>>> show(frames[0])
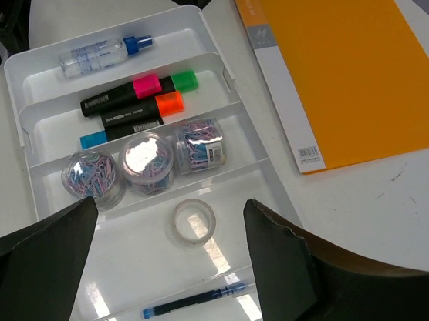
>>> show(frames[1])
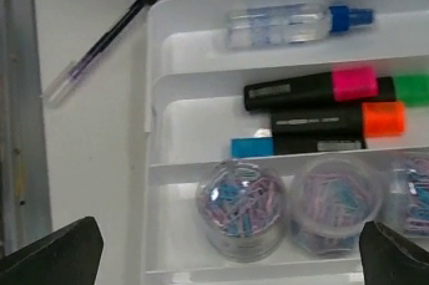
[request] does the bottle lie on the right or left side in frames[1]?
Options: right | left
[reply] right
